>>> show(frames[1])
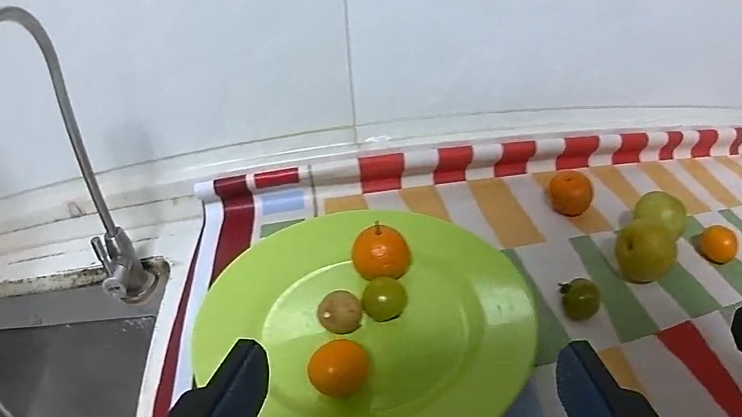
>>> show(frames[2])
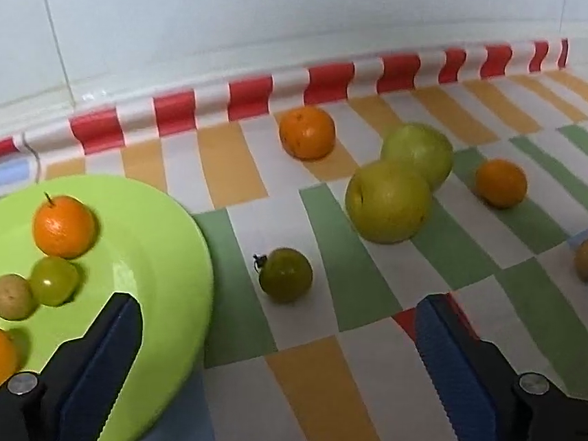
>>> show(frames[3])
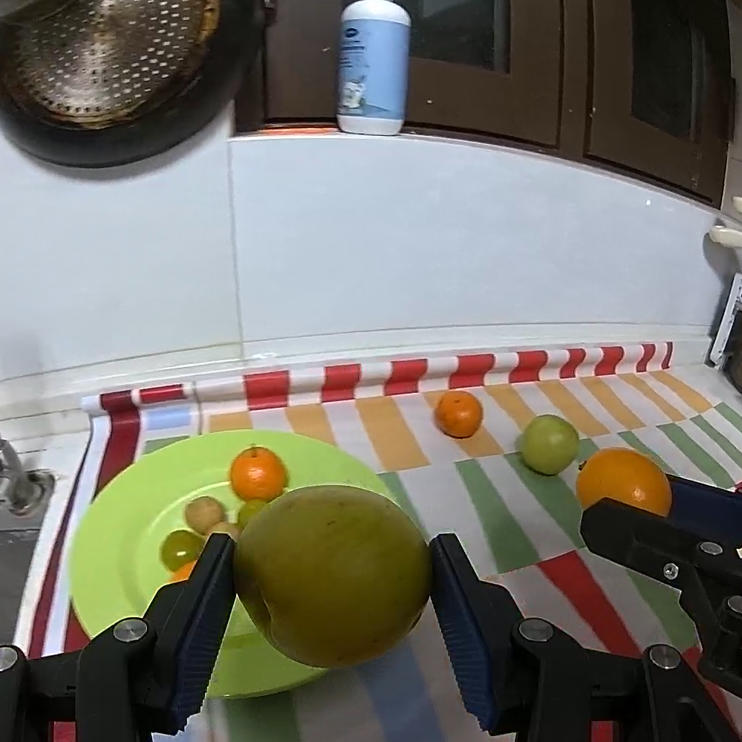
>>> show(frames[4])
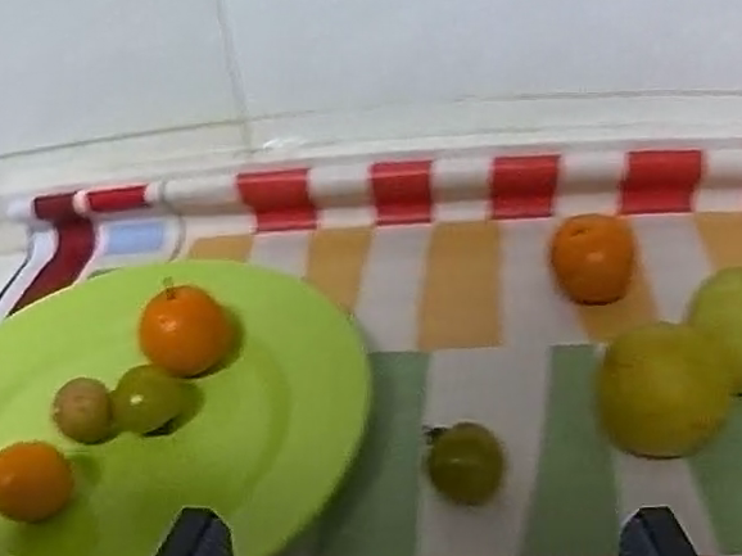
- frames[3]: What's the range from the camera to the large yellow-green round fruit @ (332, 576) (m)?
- roughly 0.094m
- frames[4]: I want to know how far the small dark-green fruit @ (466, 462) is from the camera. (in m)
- roughly 0.266m
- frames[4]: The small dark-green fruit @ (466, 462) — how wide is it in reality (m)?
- roughly 0.028m
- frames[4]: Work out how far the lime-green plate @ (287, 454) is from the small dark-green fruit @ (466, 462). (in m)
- roughly 0.069m
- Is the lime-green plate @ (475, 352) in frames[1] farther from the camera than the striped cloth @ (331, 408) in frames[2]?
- yes
